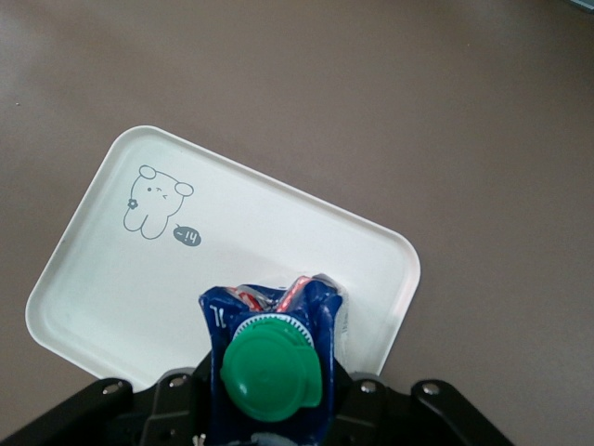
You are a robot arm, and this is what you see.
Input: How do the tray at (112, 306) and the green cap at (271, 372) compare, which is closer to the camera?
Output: green cap
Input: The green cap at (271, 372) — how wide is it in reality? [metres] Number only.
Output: 0.032
